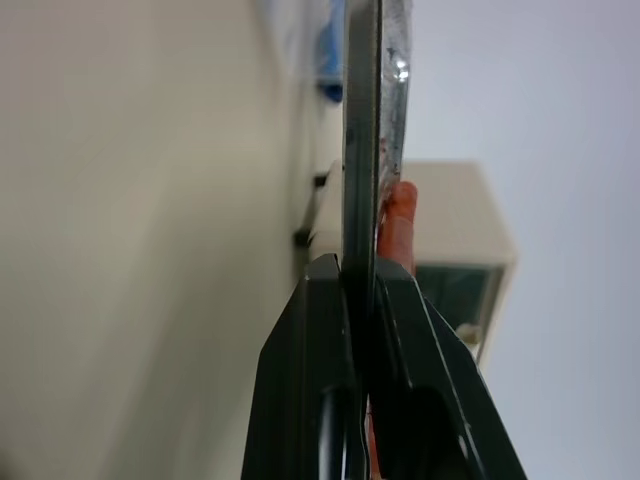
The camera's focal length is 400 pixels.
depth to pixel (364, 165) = 7 centimetres
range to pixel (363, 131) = 7 centimetres
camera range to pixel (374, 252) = 7 centimetres
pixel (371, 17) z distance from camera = 6 centimetres
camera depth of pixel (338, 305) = 7 centimetres
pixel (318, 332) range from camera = 6 centimetres
